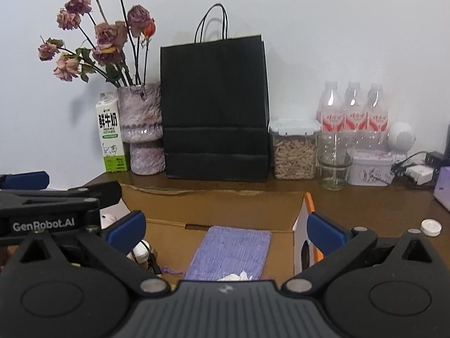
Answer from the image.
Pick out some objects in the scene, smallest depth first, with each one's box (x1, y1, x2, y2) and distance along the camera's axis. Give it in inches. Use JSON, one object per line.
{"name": "white round lid", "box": [421, 219, 442, 237], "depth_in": 11.7}
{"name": "purple cloth", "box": [185, 226, 271, 281], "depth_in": 12.9}
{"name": "cardboard box", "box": [122, 185, 318, 286], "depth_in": 16.0}
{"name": "dried rose", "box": [142, 19, 156, 41], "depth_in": 17.0}
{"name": "dried rose", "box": [95, 21, 127, 50], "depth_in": 17.9}
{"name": "dried rose", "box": [127, 5, 150, 37], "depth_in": 18.1}
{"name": "dried rose", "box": [56, 8, 81, 30], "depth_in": 18.5}
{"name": "dried rose", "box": [92, 46, 123, 66], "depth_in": 19.1}
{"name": "dried rose", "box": [53, 54, 79, 81], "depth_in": 19.4}
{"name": "dried rose", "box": [38, 42, 58, 61], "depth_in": 20.3}
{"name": "clear drinking glass", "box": [317, 132, 356, 191], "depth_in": 20.4}
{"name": "clear plastic bottle", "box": [367, 83, 389, 133], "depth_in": 20.9}
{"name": "clear plastic food container", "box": [270, 120, 321, 179], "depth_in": 21.1}
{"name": "clear plastic bottle", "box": [343, 81, 368, 131], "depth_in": 21.6}
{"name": "clear plastic bottle", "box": [317, 80, 344, 132], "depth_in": 21.8}

